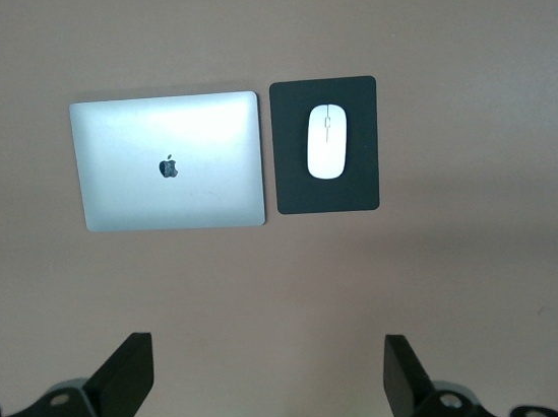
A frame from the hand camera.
Operator: Could you estimate how far pixel 199,100 is from the camera?
Robot: Around 618 mm.
Operator: Find the distance between pixel 395,66 and the camera.
Robot: The depth is 589 mm.
Operator: What's the camera depth reading for pixel 209,372?
Robot: The camera is 711 mm from pixel 209,372.
Operator: Nearer to camera: pixel 23,297, or pixel 403,363?
Robot: Pixel 403,363, I think.
Operator: Quick check: how far is pixel 209,372 from pixel 23,297?
Robot: About 359 mm.
